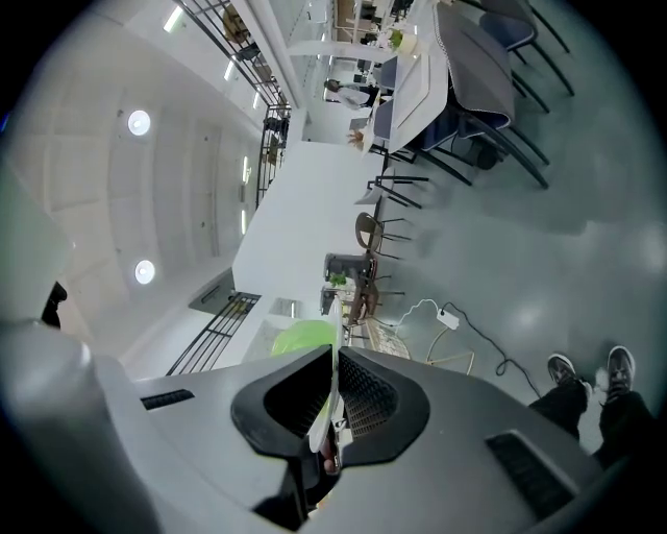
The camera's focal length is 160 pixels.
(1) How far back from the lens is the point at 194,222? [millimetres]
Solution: 4473 millimetres
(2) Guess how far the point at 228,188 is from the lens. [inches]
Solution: 224.2 inches
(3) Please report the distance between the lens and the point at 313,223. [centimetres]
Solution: 339.5 centimetres
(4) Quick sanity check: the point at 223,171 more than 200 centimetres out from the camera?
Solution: yes
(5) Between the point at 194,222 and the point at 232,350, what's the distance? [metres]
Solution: 4.940 metres
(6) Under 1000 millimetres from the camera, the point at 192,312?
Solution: no
